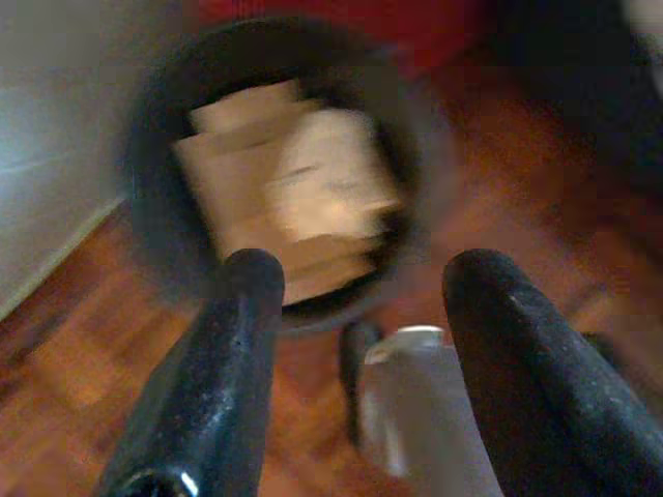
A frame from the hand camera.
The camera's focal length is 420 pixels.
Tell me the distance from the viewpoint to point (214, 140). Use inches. It's 17.7 in away.
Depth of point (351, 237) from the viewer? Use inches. I'd estimate 18.2 in.
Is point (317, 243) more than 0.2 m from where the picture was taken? Yes.
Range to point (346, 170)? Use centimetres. Around 45.8 cm.
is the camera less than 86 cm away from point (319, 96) Yes.
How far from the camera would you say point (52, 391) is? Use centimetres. Estimated at 68.6 cm.
